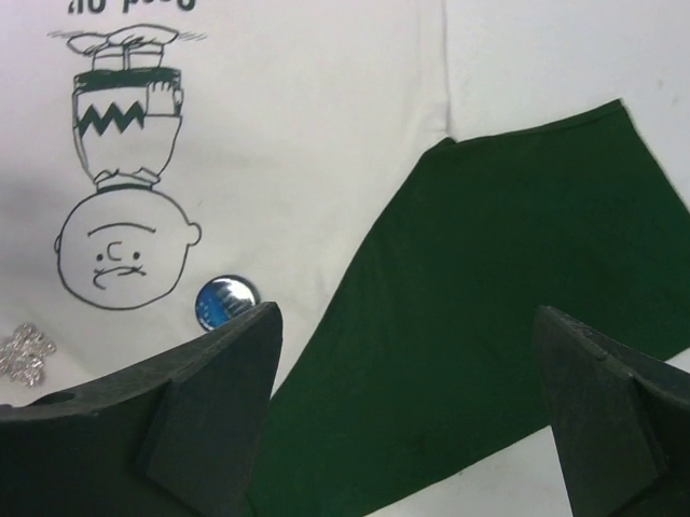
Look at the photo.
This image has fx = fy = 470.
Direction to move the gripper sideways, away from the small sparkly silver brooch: right.
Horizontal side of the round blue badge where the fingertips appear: right
